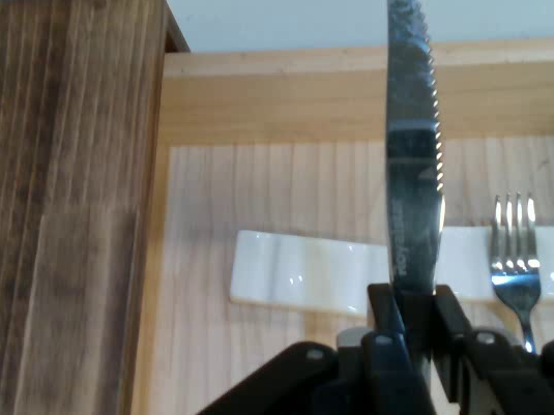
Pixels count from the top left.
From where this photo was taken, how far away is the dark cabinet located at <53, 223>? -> 12.4in.
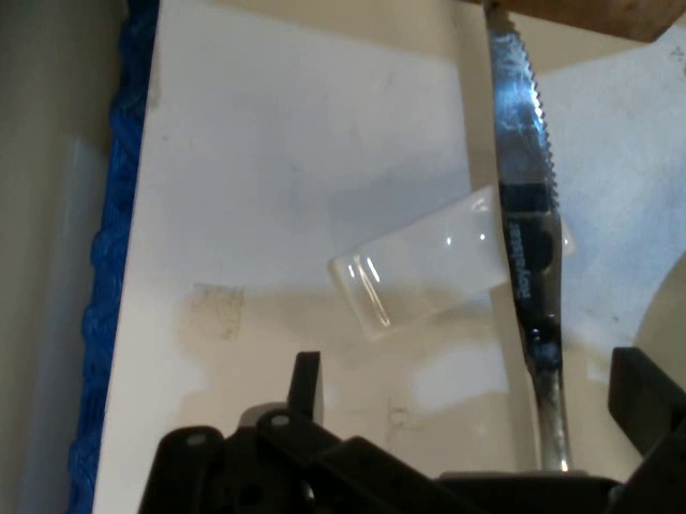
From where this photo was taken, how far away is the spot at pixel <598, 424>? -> 8.5in.
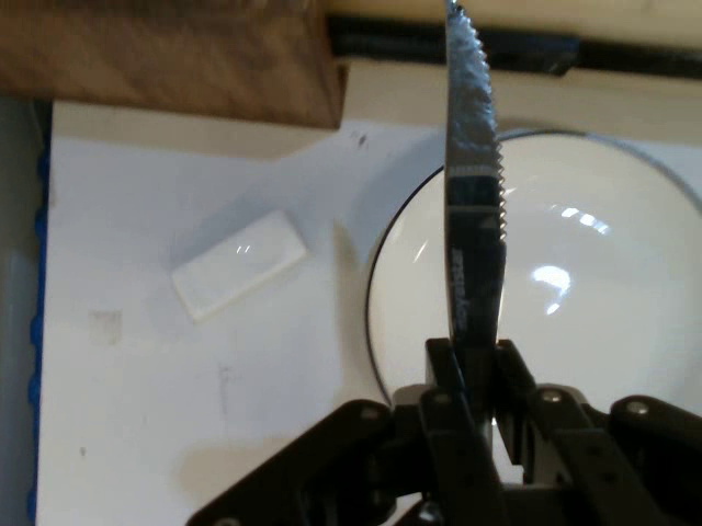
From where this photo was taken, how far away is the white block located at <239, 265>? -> 14.6in.
